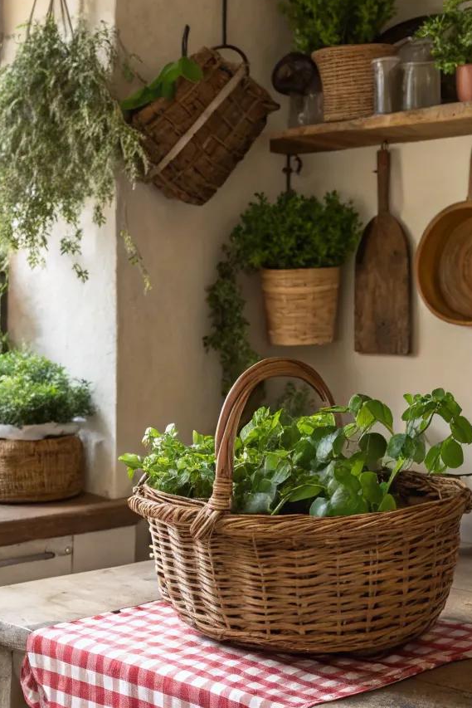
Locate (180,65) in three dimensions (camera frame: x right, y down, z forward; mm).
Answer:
(-125, -647, 2719)

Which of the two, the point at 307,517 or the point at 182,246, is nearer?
the point at 307,517

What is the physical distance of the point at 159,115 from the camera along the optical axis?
9.02 ft

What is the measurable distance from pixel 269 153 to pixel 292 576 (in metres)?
1.82

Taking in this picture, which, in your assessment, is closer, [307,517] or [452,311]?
[307,517]

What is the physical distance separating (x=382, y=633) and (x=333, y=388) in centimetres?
158

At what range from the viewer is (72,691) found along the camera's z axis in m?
1.71

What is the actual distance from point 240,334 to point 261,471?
4.46 ft

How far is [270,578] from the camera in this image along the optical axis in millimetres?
1556

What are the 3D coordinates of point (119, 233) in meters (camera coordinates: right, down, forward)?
(-0.27, -0.28, 2.83)

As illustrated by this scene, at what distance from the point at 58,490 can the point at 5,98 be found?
922 millimetres

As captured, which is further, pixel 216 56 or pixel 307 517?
pixel 216 56

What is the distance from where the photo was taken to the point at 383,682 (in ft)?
5.09

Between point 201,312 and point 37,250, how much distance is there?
435mm

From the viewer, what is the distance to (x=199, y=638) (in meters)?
1.72

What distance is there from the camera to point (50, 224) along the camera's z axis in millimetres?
2929

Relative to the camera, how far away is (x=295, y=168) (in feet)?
10.5

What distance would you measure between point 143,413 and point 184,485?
121 centimetres

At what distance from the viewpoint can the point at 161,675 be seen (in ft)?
5.17

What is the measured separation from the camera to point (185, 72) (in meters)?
2.72

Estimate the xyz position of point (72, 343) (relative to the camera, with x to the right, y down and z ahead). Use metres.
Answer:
(-0.40, -0.03, 2.96)
